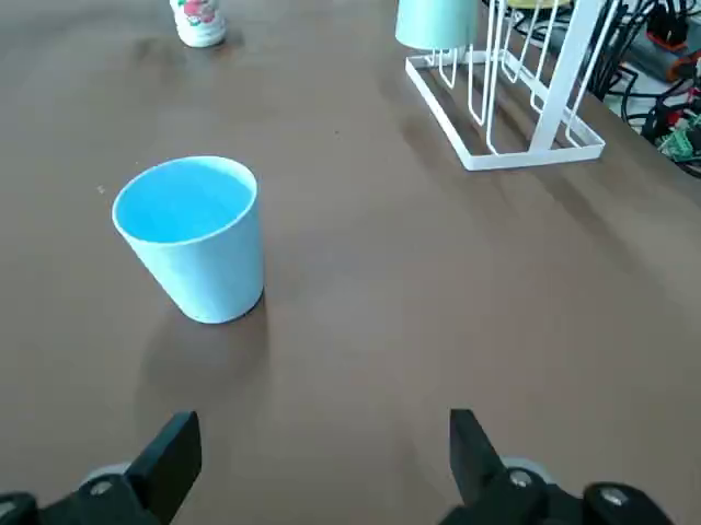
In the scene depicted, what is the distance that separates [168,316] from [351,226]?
14.6 cm

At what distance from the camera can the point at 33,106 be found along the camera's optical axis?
470 millimetres

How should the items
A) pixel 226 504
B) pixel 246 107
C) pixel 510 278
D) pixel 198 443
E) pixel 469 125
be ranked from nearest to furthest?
pixel 198 443, pixel 226 504, pixel 510 278, pixel 469 125, pixel 246 107

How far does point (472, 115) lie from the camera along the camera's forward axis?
0.441 m

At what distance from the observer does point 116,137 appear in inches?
16.82

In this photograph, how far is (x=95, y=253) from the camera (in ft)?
1.034

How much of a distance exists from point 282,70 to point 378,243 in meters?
0.329

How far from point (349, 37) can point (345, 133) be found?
10.27 inches

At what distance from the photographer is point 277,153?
40.2 cm

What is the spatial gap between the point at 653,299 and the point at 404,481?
207 mm

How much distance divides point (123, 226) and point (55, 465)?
0.126 m

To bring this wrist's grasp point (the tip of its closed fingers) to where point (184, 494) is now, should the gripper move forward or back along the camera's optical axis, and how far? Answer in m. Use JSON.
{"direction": "back", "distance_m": 0.028}

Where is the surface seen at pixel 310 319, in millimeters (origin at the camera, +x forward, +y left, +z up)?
(272, 27, -36)

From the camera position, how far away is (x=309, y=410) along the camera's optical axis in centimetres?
23.1

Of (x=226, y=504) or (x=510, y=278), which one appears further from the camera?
(x=510, y=278)

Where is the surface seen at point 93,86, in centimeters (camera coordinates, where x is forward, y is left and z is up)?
(50.3, 30.9, 21.3)

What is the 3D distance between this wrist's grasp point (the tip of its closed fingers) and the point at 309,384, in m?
0.089

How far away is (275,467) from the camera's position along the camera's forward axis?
21.2cm

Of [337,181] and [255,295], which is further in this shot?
[337,181]

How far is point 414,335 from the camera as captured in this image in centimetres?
26.3

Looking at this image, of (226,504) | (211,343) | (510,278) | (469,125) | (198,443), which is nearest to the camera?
(198,443)

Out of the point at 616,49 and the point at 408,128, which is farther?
the point at 616,49

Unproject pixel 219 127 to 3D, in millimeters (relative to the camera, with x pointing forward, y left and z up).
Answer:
(437, 137, 142)

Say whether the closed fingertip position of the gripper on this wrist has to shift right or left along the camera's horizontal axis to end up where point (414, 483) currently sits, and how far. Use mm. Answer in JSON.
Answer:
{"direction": "right", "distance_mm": 39}

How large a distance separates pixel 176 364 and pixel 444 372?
15.8 cm

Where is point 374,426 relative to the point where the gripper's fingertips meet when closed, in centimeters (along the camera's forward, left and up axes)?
(6.9, -2.0, -3.2)

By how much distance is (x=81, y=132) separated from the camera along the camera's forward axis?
0.434m
